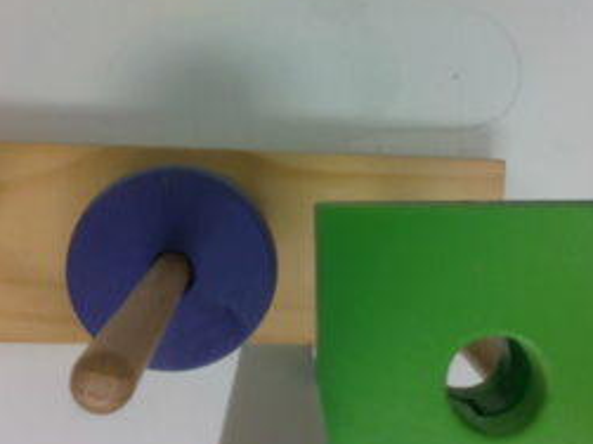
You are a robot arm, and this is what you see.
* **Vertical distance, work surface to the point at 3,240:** 1.7 cm
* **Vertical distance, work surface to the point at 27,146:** 1.7 cm
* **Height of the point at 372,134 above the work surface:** 0.0 cm
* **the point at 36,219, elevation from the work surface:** 1.7 cm
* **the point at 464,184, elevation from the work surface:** 2.1 cm
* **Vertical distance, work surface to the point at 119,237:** 6.8 cm
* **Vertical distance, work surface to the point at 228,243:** 6.6 cm
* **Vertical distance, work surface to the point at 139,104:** 0.0 cm
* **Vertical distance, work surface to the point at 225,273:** 6.5 cm
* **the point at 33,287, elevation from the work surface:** 1.6 cm
